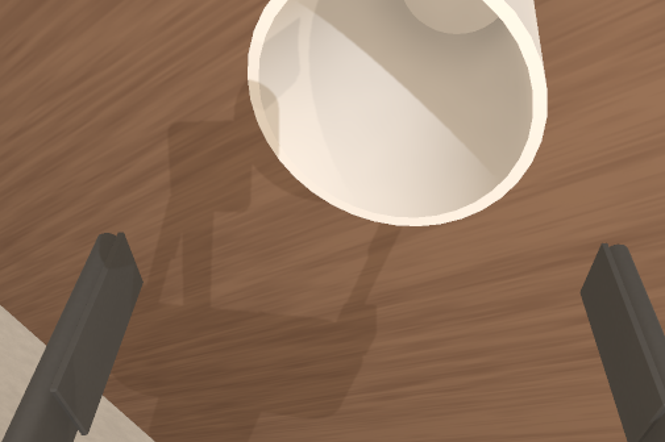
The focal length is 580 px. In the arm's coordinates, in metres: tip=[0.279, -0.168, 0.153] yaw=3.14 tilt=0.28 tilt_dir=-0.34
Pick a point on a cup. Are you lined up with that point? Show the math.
Cup: at (406, 69)
Where the gripper would land: (459, 27)
Gap right in the image ≈ -0.014 m
Gap up in the image ≈ -0.004 m
Image right, in the arm's axes = (cos(yaw), sin(yaw)) = (cos(3.14), sin(3.14)) = (-1.000, 0.002)
Image up, in the arm's axes = (-sin(yaw), cos(yaw)) = (-0.002, -1.000)
Move = gap right × image right + gap up × image up = -0.014 × (-1.000, 0.002) + (-0.004) × (-0.002, -1.000) = (0.014, 0.004) m
Target = tip + move = (0.279, -0.168) + (0.014, 0.004) = (0.293, -0.164) m
Distance to move = √(0.014² + 0.004²) = 0.015 m
Lined up (within 0.02 m)? 0.015 < 0.02, so yes
